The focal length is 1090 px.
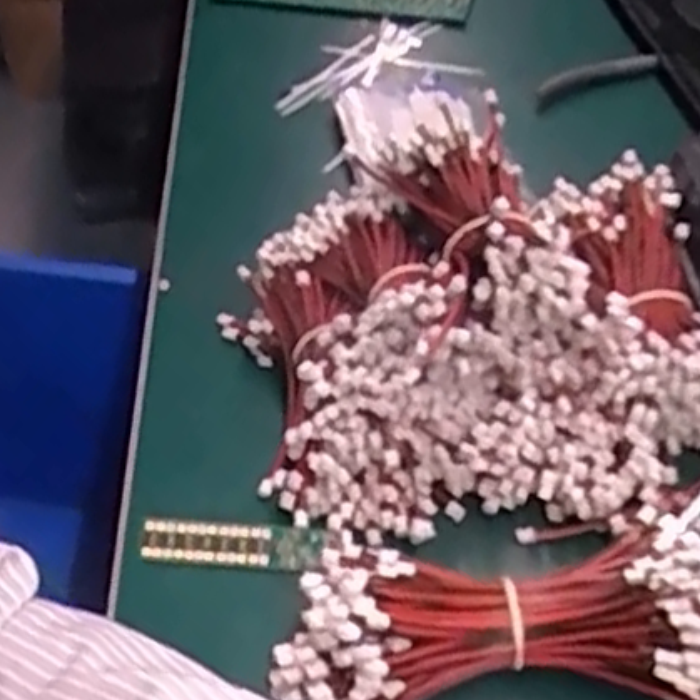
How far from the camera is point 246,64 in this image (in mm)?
764

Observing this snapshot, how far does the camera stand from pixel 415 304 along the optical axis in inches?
17.66

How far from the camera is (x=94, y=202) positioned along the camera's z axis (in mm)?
1413

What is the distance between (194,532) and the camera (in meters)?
0.459

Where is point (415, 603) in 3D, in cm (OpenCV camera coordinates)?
(2.4, 9.3, 39.9)

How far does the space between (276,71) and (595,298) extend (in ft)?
1.239

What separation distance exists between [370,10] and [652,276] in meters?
0.361

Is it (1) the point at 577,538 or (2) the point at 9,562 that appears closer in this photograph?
(2) the point at 9,562

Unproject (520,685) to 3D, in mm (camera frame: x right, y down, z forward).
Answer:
(67, 132, 429)

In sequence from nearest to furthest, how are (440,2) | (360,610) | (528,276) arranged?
1. (360,610)
2. (528,276)
3. (440,2)

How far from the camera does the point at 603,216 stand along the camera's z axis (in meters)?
0.553

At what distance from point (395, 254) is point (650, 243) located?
0.132 meters

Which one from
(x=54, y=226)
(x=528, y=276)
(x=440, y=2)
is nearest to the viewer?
(x=528, y=276)

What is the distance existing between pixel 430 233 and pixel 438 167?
0.102ft

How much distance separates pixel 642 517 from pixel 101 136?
1101 millimetres

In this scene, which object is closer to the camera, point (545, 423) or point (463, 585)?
point (463, 585)

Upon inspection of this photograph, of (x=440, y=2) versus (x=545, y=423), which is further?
(x=440, y=2)

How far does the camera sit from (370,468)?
0.466 metres

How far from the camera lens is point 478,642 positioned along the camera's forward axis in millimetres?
396

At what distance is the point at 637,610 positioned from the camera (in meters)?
0.394

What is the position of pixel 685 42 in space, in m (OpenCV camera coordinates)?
(0.221, -0.202, 0.722)

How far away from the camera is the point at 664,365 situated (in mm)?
477

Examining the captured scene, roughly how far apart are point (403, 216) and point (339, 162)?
0.465ft
